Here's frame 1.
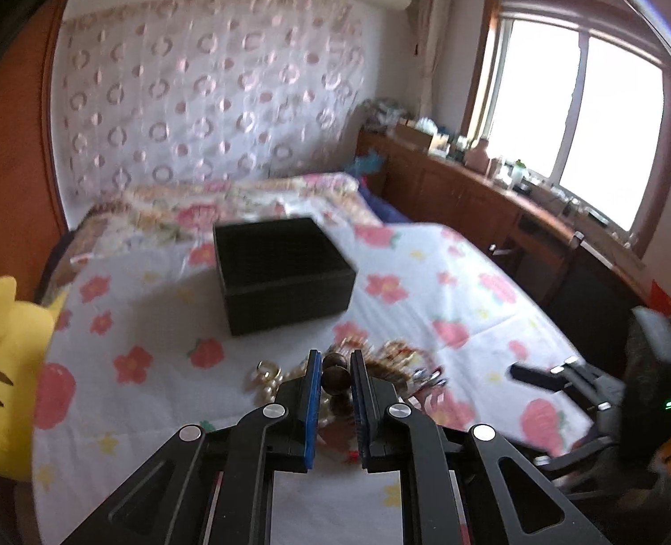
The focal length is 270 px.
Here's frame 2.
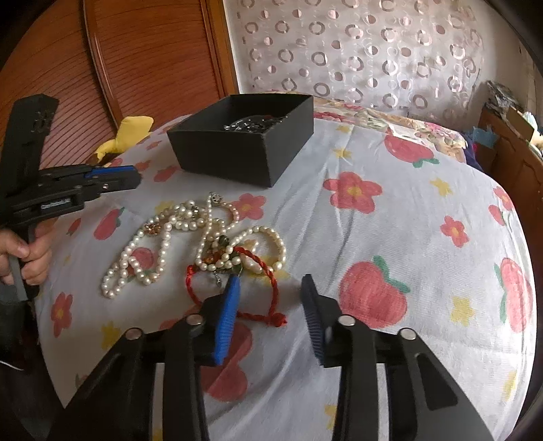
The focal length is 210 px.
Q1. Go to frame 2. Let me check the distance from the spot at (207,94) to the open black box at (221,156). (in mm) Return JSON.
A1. {"estimate_mm": 1138}

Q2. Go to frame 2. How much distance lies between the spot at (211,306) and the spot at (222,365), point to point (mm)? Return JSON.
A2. {"estimate_mm": 47}

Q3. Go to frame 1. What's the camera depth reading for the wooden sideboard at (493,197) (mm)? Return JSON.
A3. {"estimate_mm": 1244}

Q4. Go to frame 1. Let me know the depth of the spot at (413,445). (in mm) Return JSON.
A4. {"estimate_mm": 59}

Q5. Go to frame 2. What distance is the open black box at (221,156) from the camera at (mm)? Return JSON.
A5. {"estimate_mm": 187}

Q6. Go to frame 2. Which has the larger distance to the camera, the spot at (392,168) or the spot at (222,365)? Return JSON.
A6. {"estimate": "spot at (392,168)"}

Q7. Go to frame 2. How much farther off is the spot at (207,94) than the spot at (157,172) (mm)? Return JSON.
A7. {"estimate_mm": 756}

